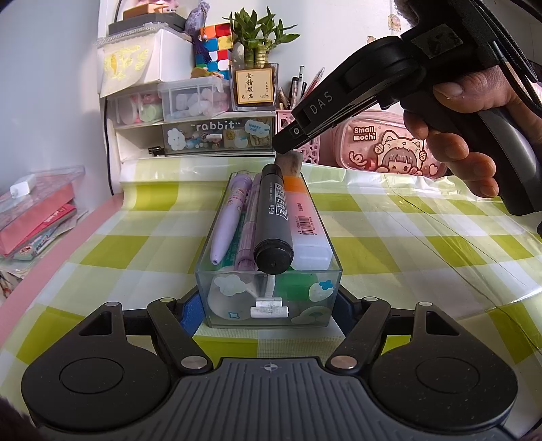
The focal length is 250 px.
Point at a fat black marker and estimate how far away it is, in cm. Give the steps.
Position in the image: (273, 217)
Opposite edges: (255, 219), (288, 219)
Apparent size = 288 - 255 = 33 px
Actual size: about 1.6 cm
Depth = focal length * actual size / apparent size = 250 * 1.6 / 33 = 12.1 cm
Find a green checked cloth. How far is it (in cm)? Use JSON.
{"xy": [102, 251], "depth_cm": 20.2}
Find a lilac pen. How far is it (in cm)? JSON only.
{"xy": [228, 217], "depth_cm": 15.3}
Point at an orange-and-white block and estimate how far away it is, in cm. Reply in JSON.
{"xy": [303, 221], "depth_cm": 14.5}
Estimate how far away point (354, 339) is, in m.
0.07
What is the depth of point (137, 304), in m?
0.15
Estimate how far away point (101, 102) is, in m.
0.26
